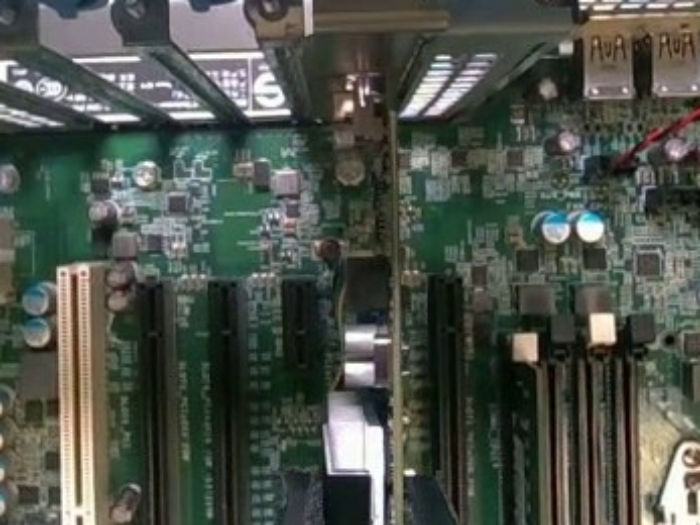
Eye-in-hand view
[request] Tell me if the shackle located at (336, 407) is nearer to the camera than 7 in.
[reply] Not in the image.
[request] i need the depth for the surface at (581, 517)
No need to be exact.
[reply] 9 in.
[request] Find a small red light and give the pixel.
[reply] Not in frame.
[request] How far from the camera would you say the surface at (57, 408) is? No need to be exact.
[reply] 9 in.
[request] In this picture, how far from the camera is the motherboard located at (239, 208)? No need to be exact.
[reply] 9 in.
